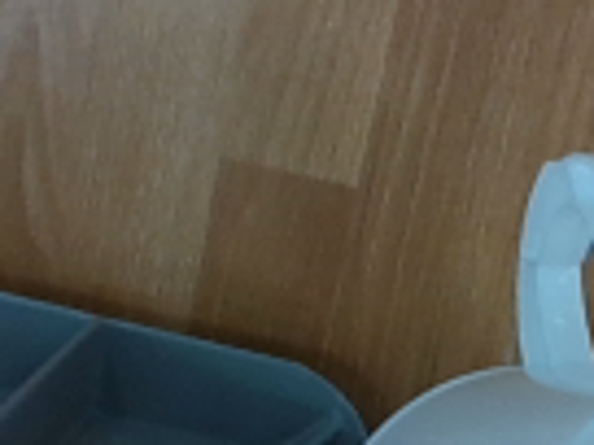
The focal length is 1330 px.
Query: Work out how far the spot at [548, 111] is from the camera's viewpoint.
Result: I'd estimate 10.0 inches.
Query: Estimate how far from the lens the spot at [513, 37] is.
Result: The spot at [513, 37] sits about 9.9 inches away.
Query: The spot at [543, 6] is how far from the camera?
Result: Looks like 9.9 inches.
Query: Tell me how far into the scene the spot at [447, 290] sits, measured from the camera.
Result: Estimated at 10.5 inches.
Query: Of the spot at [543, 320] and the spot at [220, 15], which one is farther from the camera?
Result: The spot at [220, 15] lies farther out.
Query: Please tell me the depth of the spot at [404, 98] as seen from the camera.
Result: 10.2 inches from the camera.
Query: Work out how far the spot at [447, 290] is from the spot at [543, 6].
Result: Close to 2.3 inches.
